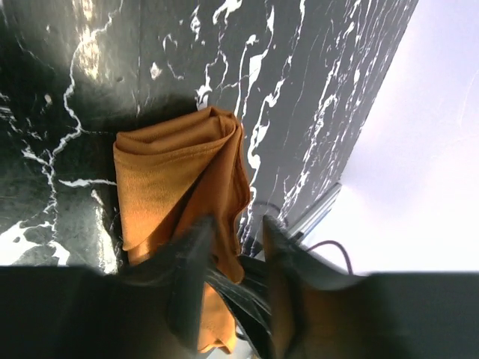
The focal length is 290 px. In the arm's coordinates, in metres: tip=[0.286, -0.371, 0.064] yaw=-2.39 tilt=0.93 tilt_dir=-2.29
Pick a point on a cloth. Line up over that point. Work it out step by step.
Cloth: pixel (180, 166)
Spot straight below the gripper: (217, 208)
Gap right in the image ≈ -0.002 m
Gap up in the image ≈ 0.020 m
Image right, in the arm's axes = (cos(yaw), sin(yaw)) = (cos(-2.39), sin(-2.39)) = (-0.731, -0.683)
Image up, in the arm's axes = (-sin(yaw), cos(yaw)) = (0.683, -0.731)
Move = gap right × image right + gap up × image up = -0.002 × (-0.731, -0.683) + 0.020 × (0.683, -0.731) = (0.015, -0.013) m
Target = tip + move = (0.286, -0.371) + (0.015, -0.013) = (0.301, -0.384) m
Length of the move = √(0.015² + (-0.013)²) = 0.01985 m
Lined up to begin with (within 0.02 m)? 0.01985 < 0.02, so yes
